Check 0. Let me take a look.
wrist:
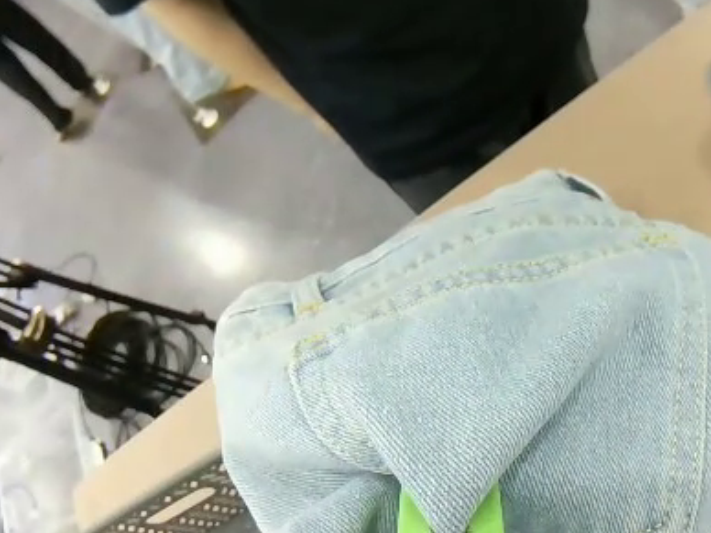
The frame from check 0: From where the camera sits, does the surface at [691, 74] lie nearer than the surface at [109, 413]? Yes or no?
Yes
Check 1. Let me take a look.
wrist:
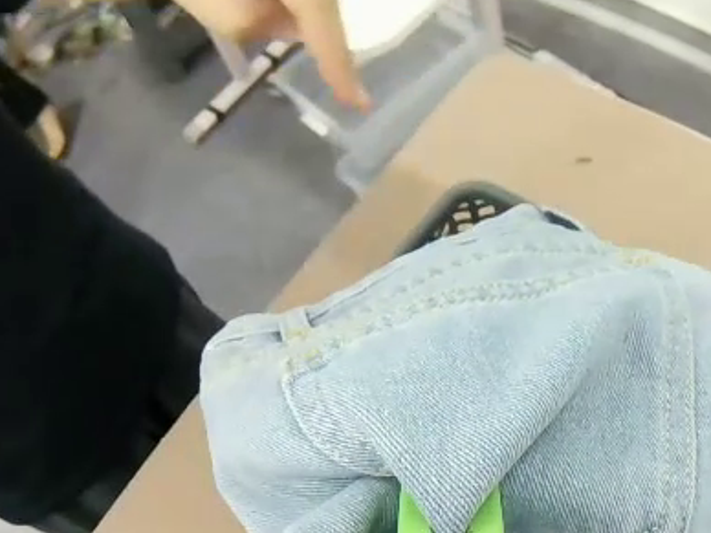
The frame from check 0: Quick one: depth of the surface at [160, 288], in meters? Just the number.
2.10
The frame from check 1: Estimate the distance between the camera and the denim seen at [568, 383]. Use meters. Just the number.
0.14
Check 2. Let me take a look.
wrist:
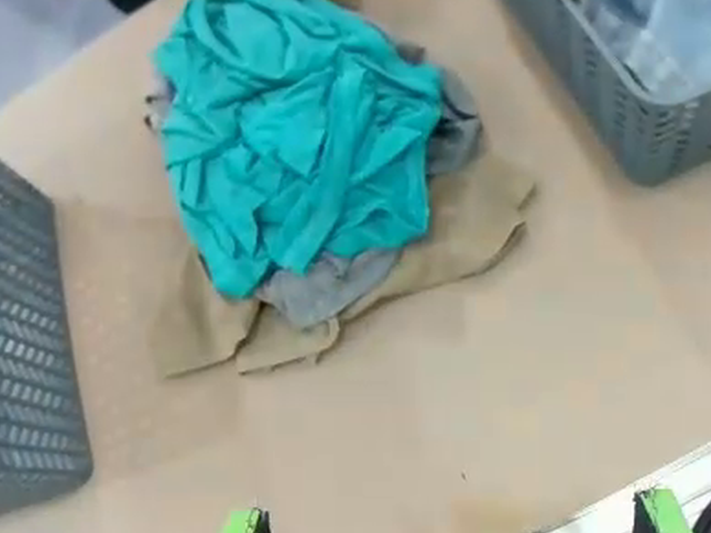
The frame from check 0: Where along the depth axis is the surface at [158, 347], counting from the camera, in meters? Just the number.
1.97
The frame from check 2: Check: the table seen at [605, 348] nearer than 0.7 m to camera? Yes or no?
Yes
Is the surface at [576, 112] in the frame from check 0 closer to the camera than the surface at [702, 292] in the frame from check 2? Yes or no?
No
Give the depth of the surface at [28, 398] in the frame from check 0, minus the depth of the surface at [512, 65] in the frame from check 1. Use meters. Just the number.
1.60
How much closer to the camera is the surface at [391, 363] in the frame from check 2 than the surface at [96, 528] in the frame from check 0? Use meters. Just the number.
0.09
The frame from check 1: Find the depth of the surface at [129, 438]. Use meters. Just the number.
0.64
